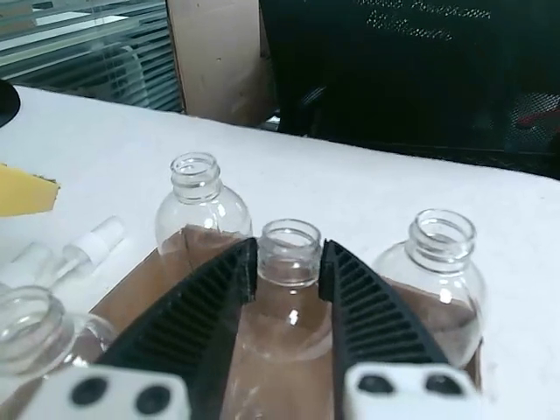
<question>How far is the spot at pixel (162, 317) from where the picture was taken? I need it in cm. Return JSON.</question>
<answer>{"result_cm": 9.7}</answer>
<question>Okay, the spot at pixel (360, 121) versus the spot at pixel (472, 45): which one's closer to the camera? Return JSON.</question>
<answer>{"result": "spot at pixel (472, 45)"}</answer>
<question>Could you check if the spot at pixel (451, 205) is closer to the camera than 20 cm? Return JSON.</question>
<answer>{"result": false}</answer>
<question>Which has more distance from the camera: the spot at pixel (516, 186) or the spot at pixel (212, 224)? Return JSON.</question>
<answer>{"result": "spot at pixel (516, 186)"}</answer>
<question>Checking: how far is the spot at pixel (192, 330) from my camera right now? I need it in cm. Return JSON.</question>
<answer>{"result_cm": 9.6}</answer>
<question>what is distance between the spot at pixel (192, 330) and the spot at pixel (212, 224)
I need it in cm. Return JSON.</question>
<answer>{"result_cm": 6.2}</answer>
